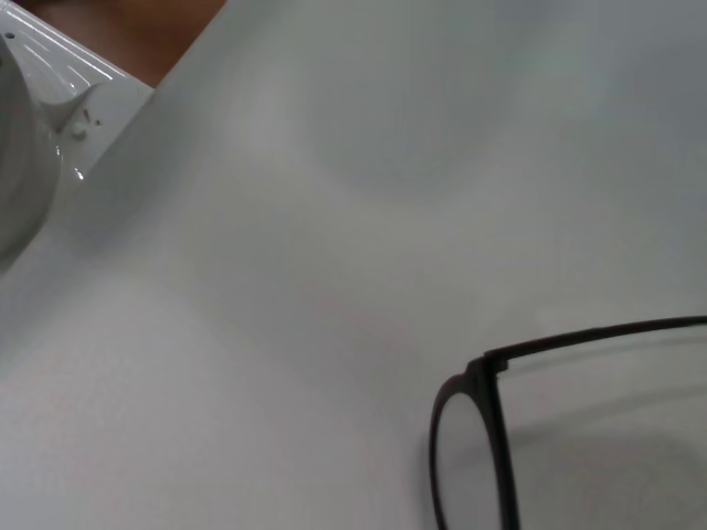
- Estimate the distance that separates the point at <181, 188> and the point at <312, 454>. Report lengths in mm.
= 129
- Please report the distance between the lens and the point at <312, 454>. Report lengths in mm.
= 276
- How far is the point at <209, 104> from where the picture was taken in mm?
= 310
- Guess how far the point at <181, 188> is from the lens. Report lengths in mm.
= 298
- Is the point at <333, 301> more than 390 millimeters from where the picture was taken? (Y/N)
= N
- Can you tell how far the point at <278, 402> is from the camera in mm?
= 280
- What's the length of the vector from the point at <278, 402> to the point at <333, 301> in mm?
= 49
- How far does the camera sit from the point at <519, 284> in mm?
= 306
